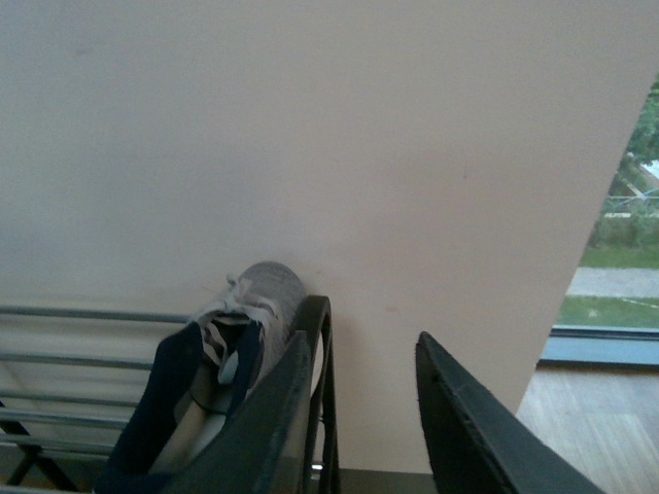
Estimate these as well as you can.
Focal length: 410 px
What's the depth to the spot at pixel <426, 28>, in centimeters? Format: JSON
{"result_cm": 28.9}
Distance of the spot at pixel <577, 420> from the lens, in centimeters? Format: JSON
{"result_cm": 87.2}
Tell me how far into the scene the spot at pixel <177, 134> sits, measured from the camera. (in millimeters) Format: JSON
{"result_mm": 354}
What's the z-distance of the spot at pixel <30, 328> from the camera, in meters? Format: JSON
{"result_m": 0.505}
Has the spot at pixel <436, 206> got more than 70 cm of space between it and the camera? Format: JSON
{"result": false}
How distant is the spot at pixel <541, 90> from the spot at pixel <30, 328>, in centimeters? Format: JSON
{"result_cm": 60.8}
